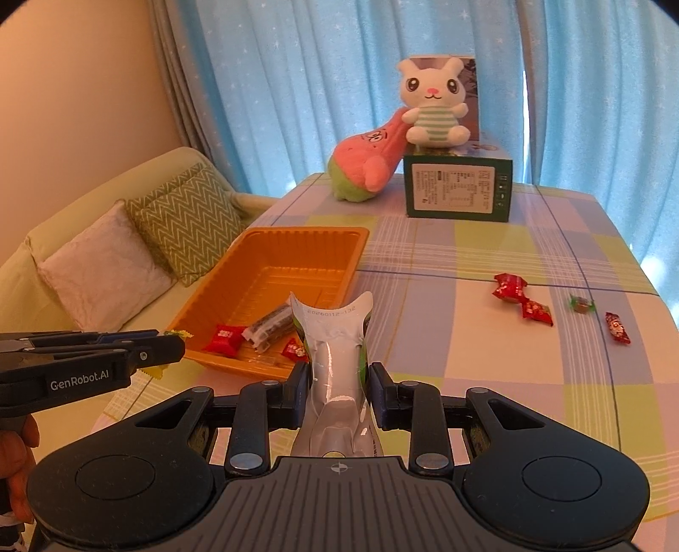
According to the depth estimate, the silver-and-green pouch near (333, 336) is 0.147 m from the camera.
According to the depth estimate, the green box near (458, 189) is 0.537 m from the camera.
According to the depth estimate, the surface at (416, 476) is 0.054 m from the camera.
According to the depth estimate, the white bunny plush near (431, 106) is 0.485 m from the camera.
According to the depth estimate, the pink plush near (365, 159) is 0.621 m from the camera.
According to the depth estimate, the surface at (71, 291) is 0.859 m from the camera.
